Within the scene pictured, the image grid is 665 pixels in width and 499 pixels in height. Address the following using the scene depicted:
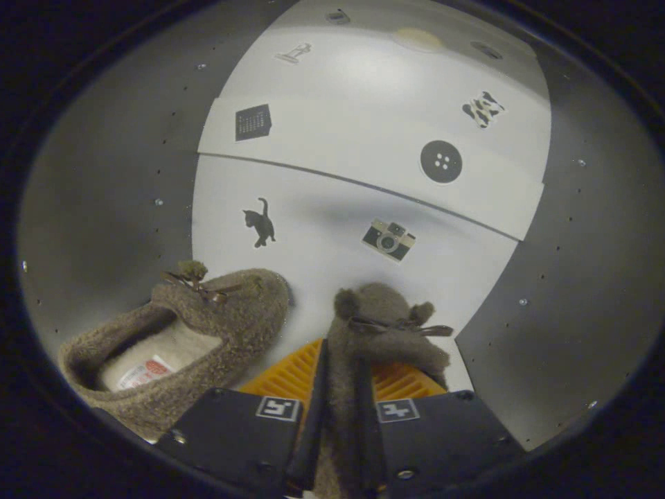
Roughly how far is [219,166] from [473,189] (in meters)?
0.237

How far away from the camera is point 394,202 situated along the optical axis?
0.180 meters

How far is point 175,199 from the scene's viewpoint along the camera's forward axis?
0.599 ft

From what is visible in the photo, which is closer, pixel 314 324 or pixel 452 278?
pixel 452 278

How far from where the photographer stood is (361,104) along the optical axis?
0.153 meters

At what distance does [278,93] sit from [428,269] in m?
0.236

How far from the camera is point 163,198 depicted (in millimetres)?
165

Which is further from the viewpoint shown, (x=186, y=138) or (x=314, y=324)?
(x=314, y=324)

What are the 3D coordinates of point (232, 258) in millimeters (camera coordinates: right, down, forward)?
(-110, 10, 232)

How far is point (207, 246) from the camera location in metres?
0.233

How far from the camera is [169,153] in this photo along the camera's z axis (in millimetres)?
146

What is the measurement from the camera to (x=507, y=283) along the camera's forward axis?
17.2cm

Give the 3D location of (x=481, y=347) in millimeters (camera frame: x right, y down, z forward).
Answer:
(150, 113, 173)

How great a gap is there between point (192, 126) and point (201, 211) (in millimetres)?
107

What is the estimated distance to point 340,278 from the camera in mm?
217

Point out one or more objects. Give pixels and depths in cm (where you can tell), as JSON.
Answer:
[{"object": "cabinet floor", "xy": [323, 249], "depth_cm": 20.8}, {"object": "shoe cabinet", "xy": [102, 208]}]

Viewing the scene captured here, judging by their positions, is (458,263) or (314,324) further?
(314,324)

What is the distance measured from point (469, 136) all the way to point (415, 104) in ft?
0.183
